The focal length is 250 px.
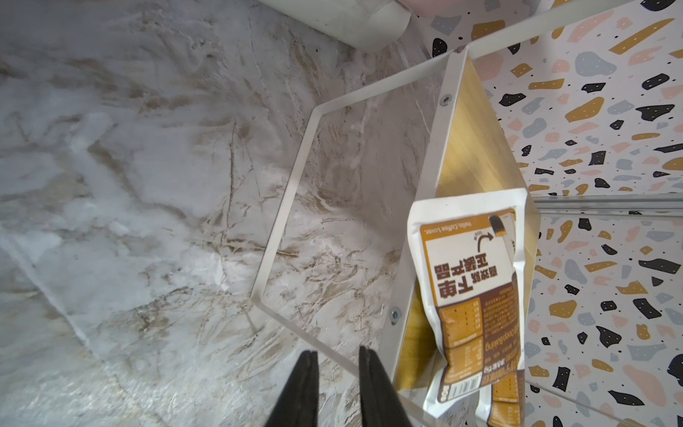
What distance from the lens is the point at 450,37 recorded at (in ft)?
1.402

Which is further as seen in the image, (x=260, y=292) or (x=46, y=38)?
(x=260, y=292)

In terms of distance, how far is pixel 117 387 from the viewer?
177mm

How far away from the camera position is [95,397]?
16.9cm

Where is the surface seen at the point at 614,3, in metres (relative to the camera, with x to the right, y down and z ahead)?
(0.131, -0.094, 0.124)

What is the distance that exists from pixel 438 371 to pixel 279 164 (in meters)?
0.213

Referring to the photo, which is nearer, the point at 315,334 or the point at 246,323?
the point at 246,323

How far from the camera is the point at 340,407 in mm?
328

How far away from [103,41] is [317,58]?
0.185m

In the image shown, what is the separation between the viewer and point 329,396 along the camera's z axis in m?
0.314

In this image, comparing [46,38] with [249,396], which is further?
[249,396]

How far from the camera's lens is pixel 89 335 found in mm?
167

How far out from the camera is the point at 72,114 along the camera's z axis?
0.161m

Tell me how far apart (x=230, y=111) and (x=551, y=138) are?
644mm

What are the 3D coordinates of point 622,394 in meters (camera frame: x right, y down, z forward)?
(0.613, 0.368, 0.535)

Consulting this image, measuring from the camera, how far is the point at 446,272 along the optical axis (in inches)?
4.99

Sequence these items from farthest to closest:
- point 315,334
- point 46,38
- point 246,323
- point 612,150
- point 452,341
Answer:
point 612,150 → point 315,334 → point 246,323 → point 46,38 → point 452,341

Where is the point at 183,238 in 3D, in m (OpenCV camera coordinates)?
(-0.130, 0.019, 0.204)

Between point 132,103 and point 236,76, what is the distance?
8.4cm

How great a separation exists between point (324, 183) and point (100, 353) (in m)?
0.232

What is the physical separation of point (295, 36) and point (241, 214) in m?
0.182

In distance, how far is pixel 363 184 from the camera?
0.343 meters

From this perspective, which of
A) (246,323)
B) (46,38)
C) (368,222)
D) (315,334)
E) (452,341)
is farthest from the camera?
(368,222)
